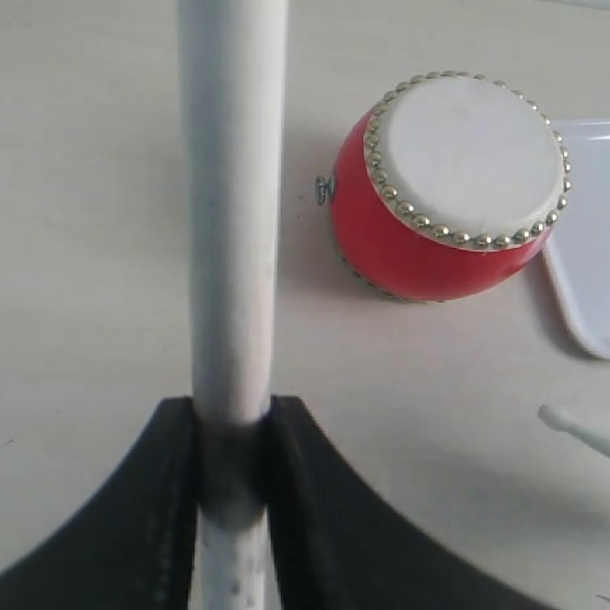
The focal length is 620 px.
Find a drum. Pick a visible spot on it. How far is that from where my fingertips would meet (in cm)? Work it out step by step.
Where the fingertips would meet: at (231, 443), depth ~ 12.0 cm
Drum: at (445, 189), depth ~ 35.3 cm
Ahead = object depth - fingertip depth = 35.3 - 12.0 = 23.3 cm
Right of the fingertips ~ 12.3 cm
Down from the fingertips ~ -8.1 cm
Distance = sqrt(ahead**2 + right**2 + down**2) = sqrt(23.3**2 + 12.3**2 + (-8.1)**2) = 27.6 cm
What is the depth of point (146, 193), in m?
0.462
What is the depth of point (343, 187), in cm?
39.6
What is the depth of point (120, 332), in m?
0.418
